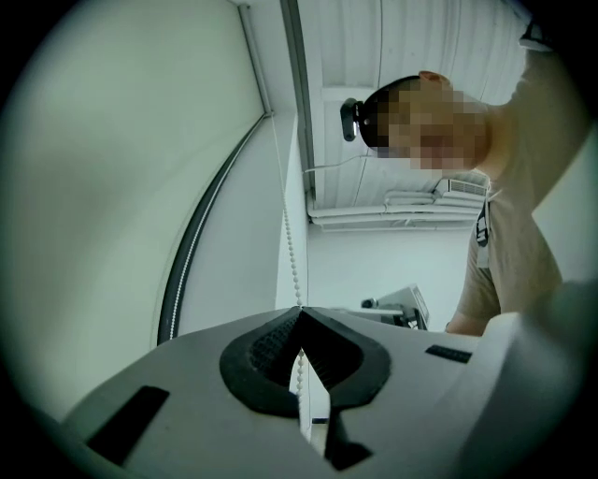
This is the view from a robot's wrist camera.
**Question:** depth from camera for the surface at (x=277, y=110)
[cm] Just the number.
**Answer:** 78.9

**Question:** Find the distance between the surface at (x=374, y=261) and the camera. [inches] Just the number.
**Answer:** 72.2

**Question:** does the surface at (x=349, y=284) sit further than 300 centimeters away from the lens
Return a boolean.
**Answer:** False

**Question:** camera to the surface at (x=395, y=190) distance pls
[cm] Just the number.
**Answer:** 176.9

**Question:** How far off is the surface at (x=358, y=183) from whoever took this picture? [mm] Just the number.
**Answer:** 1745

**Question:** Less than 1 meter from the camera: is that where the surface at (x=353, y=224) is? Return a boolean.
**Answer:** False

